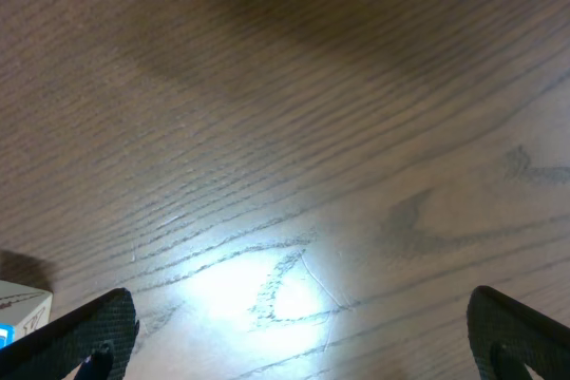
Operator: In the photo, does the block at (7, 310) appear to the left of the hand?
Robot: Yes
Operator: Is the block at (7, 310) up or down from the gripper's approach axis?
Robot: Down
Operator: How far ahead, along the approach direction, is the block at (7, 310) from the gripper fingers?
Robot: Around 5.7 cm
